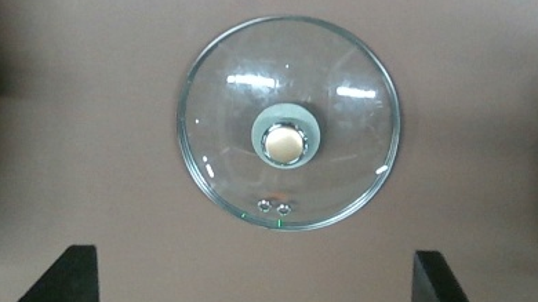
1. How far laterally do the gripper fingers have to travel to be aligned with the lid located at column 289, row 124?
Right: 0.3 in.
